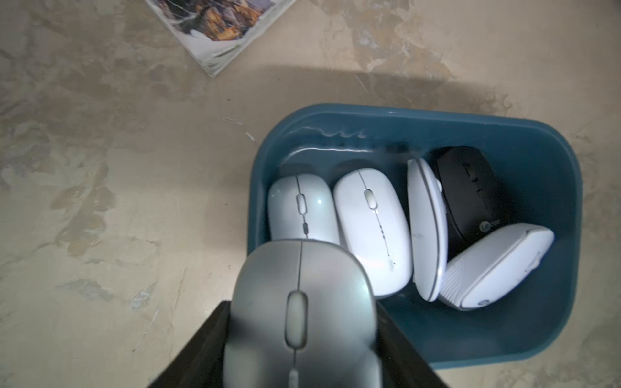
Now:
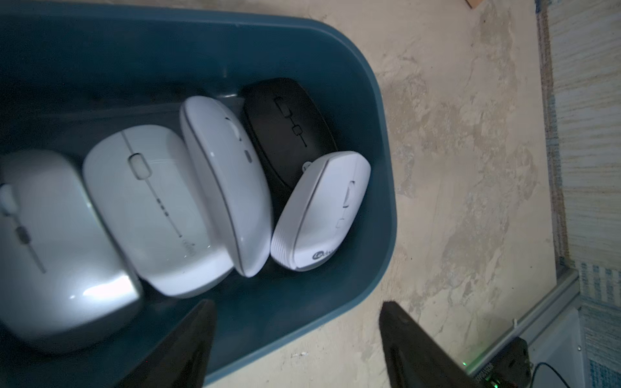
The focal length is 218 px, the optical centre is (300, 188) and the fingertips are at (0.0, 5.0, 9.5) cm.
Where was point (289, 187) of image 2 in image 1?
[463, 237]
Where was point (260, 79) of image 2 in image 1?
[450, 145]
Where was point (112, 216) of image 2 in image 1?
[350, 229]
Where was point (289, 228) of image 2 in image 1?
[470, 274]
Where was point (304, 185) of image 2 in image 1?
[494, 244]
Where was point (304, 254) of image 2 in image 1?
[474, 298]
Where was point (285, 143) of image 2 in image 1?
[469, 202]
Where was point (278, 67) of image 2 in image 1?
[472, 141]
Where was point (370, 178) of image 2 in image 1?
[548, 251]
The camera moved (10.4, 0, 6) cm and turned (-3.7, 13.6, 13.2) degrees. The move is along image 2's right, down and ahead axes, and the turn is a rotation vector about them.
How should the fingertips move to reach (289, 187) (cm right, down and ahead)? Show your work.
In image 1: (463, 237)
Lens distortion: small
Without the rotation = (463, 237) rotated by (3.7, -13.6, -13.2) degrees = (397, 189)
Parallax in x = 397 - 289 = 108 px
Pixels from centre = 397 - 300 = 97 px
Depth = (focal length * move right - pixels from centre * move ahead) / parallax = (218 * 10.4 - 97 * 6) / 108 = (2267.2 - 582) / 108 = 1685.2 / 108 = 15.6 cm
Right of the camera = (x - centre x) * depth / focal length = (289 - 300) * 15.6 / 218 = -0.8 cm
Down from the camera = (y - centre y) * depth / focal length = (187 - 188) * 15.6 / 218 = -0.1 cm
From the fingertips = (right, down, depth) - fingertips = (-0.8, -0.1, 15.6) - (0.0, 5.0, 9.5) = (-0.8, -5.1, 6.1) cm
Between the fingers? no
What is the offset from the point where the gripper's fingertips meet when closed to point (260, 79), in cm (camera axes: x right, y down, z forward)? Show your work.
In image 1: (450, 145)
Lens distortion: small
Without the rotation = (450, 145) rotated by (3.7, -13.6, -13.2) degrees = (372, 111)
Parallax in x = 372 - 260 = 112 px
Pixels from centre = 372 - 300 = 72 px
Depth = (focal length * move right - pixels from centre * move ahead) / parallax = (218 * 10.4 - 72 * 6) / 112 = (2267.2 - 432) / 112 = 1835.2 / 112 = 16.4 cm
Right of the camera ≈ -3.0 cm
Down from the camera ≈ -7.6 cm
From the fingertips = (right, down, depth) - fingertips = (-3.0, -7.6, 16.4) - (0.0, 5.0, 9.5) = (-3.0, -12.6, 6.9) cm
Between the fingers? no
